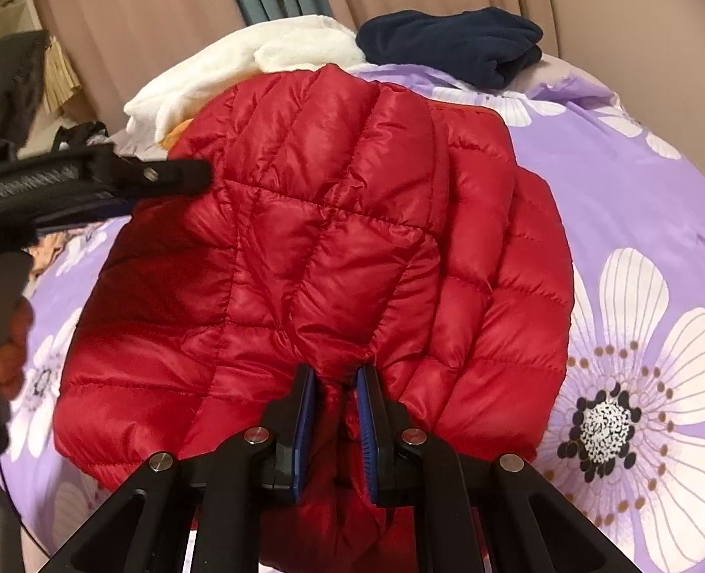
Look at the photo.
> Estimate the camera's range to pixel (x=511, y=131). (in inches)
Roughly 13.0 inches from the viewpoint.
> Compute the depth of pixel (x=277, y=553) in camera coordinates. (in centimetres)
Depth: 7.2 centimetres.
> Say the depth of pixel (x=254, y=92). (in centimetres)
12.9 centimetres, roughly.
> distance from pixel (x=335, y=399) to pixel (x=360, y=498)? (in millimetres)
Around 38 millimetres.
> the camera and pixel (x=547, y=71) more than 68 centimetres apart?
no
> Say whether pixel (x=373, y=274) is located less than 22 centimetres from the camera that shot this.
yes
